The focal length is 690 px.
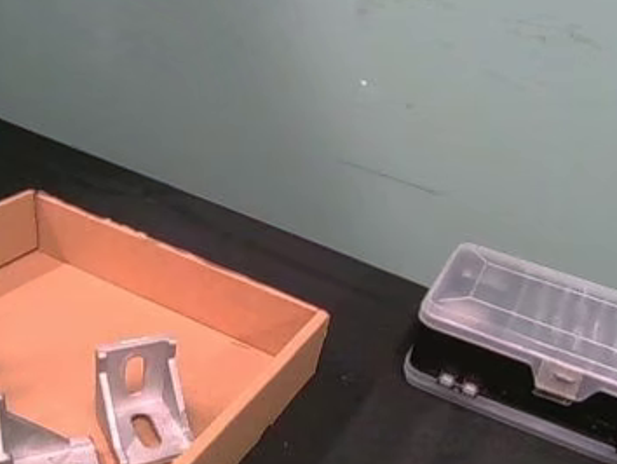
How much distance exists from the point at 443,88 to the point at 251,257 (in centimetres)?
32.7

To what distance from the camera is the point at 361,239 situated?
2.628 feet

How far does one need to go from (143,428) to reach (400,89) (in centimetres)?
49.8

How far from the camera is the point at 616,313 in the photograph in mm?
381

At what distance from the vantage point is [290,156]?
80.6 centimetres

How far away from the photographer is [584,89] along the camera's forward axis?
0.631m

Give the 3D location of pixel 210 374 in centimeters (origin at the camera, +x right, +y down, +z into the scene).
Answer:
(-5.1, 7.4, 35.2)

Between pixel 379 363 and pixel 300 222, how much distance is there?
45.8 centimetres

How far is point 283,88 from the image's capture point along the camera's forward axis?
0.777 m

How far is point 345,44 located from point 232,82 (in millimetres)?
152

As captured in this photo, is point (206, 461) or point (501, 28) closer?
point (206, 461)

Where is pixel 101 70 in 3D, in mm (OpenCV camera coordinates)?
(-266, -206, 896)

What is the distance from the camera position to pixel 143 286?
0.397m

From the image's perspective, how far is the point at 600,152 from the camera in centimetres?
64.4

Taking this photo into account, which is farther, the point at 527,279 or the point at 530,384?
the point at 527,279

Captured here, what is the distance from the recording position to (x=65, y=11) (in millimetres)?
890

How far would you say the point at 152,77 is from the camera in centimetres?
86.1

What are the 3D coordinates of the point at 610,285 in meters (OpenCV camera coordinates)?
(0.299, 0.053, 0.682)

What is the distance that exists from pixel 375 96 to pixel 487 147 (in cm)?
12.7

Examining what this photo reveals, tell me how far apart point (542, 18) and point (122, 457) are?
20.88 inches

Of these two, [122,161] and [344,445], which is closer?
[344,445]

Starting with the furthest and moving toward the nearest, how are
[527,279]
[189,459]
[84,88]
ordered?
1. [84,88]
2. [527,279]
3. [189,459]

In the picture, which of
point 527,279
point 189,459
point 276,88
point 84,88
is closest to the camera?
point 189,459
